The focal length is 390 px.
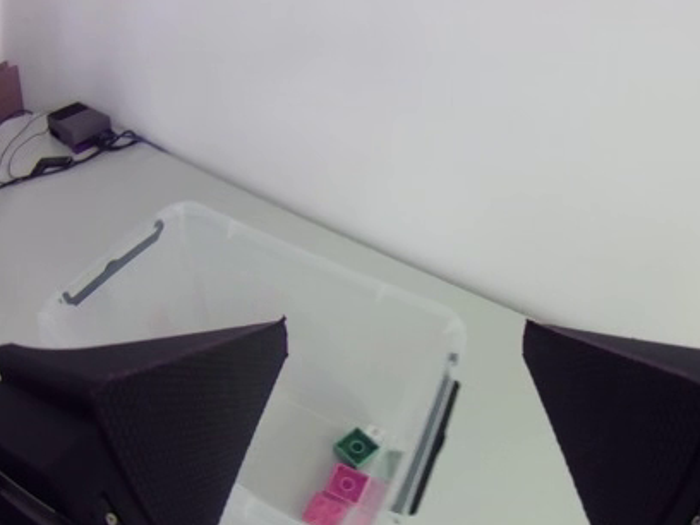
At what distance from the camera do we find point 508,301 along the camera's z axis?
538mm

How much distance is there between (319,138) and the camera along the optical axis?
557 mm

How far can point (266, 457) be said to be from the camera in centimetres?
34.5

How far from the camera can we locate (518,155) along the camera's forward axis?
0.418 metres

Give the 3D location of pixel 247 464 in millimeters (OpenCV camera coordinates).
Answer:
(-105, 197, 338)

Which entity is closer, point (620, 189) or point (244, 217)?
point (620, 189)

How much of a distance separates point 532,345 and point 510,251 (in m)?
0.435

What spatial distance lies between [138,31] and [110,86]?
0.226 m

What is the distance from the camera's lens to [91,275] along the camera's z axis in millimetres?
274

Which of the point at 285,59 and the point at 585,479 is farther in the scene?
the point at 285,59

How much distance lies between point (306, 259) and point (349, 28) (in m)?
0.323

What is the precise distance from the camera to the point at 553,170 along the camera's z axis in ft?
1.326

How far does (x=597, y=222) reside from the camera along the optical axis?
406mm

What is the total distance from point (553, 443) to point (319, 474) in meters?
0.258

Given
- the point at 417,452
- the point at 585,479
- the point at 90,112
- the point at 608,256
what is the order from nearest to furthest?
the point at 585,479
the point at 417,452
the point at 608,256
the point at 90,112

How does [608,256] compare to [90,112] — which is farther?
[90,112]

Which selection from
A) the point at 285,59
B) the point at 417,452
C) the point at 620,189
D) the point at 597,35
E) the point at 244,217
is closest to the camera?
the point at 417,452

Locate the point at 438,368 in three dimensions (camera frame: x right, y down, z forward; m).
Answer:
(0.059, 0.074, 0.259)

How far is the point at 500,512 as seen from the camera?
30.9 centimetres

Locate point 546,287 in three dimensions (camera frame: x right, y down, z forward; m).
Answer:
(0.270, 0.039, 0.493)

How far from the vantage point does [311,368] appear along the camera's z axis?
14.23 inches

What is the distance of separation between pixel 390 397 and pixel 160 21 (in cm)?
76.7

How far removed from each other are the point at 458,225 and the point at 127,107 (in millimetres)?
823
